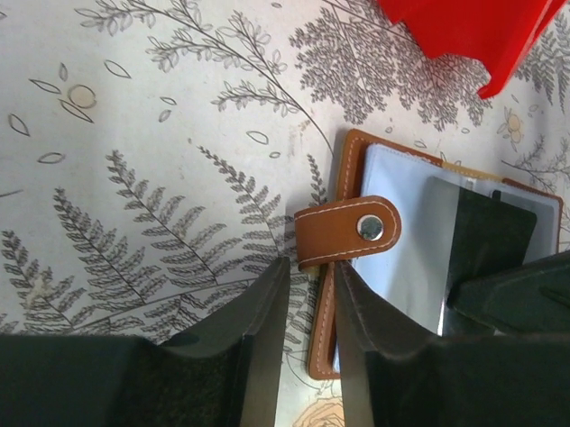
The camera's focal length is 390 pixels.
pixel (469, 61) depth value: 7.7 inches
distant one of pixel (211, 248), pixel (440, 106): pixel (440, 106)
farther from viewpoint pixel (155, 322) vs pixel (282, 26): pixel (282, 26)
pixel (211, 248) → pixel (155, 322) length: 1.2 inches
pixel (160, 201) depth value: 5.3 inches
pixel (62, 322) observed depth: 4.9 inches
